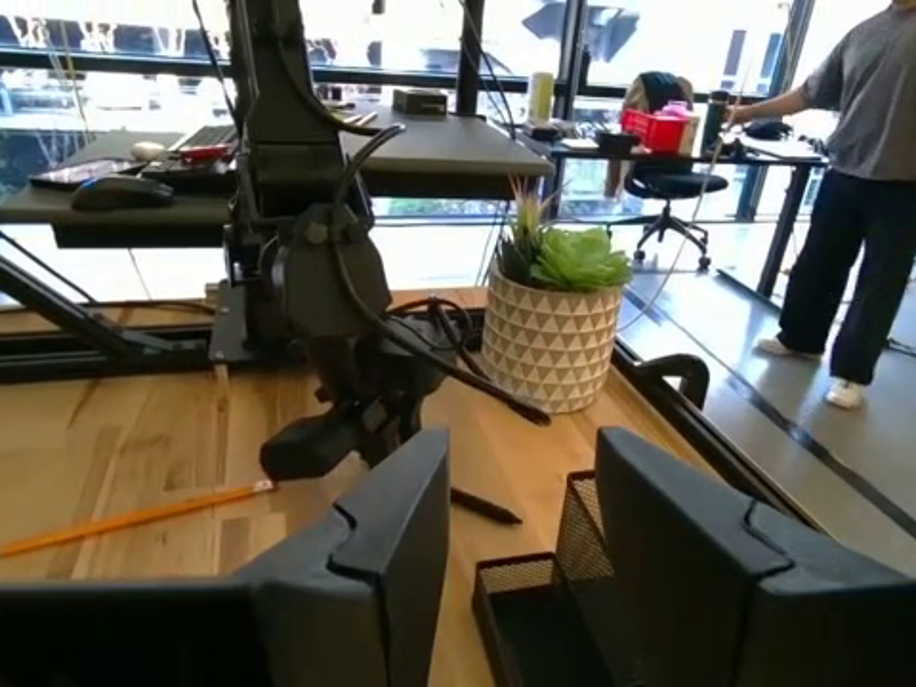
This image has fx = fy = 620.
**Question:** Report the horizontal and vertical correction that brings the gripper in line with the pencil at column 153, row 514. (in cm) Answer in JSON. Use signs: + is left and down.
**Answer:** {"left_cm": 23.7, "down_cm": 21.0}

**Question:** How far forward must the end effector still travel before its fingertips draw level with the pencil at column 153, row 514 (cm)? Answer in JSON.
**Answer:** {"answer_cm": 26.9}

